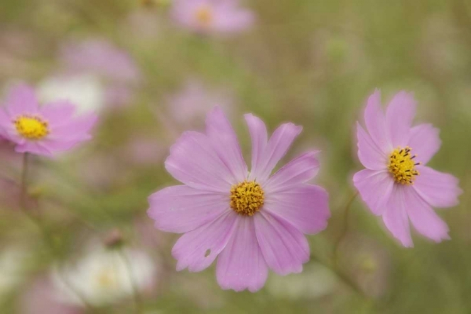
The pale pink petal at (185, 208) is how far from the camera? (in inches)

11.3 in.

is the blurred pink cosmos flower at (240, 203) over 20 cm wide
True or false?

False.

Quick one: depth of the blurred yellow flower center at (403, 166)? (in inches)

12.1 in.

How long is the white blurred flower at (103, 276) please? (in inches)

2.4 in.

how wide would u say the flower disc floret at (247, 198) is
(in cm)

1.4 cm.

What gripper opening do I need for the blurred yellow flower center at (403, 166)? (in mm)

13 mm.

